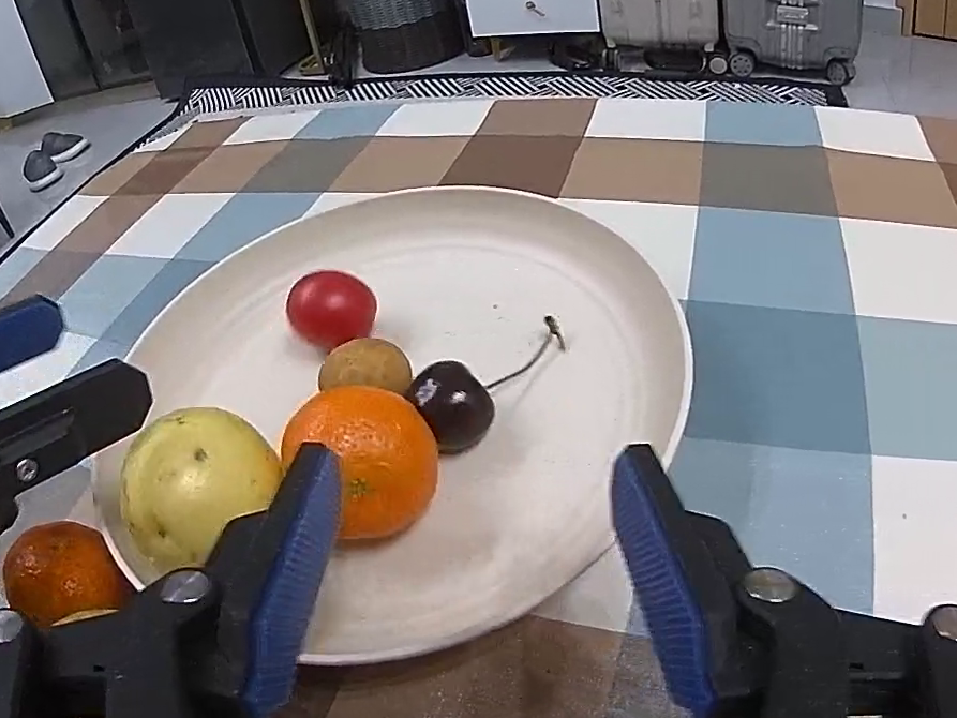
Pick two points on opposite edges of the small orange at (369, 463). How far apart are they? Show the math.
Physical size ≈ 4.2 cm
Edge pixels: (318, 394), (413, 522)
Size in the image = √((413 − 318)² + (522 − 394)²) = 159 px
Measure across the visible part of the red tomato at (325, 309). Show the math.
Physical size ≈ 3.1 cm
Edge pixels: (290, 323), (372, 291)
Size in the image = √((372 − 290)² + (323 − 291)²) = 88 px
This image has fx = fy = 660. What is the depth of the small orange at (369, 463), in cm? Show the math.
Depth = focal length × physical size ÷ size in the image = 660 × 4.2 ÷ 159 = 17.4 cm
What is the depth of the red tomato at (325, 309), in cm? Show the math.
Depth = focal length × physical size ÷ size in the image = 660 × 3.1 ÷ 88 = 23.2 cm
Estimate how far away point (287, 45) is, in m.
1.955
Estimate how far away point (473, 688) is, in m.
0.142
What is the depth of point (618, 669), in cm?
14.0
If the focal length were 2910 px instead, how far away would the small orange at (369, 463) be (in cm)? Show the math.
Depth = focal length × physical size ÷ size in the image = 2910 × 4.2 ÷ 159 = 76.9 cm
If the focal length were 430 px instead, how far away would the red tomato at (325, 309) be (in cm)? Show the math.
Depth = focal length × physical size ÷ size in the image = 430 × 3.1 ÷ 88 = 15.1 cm
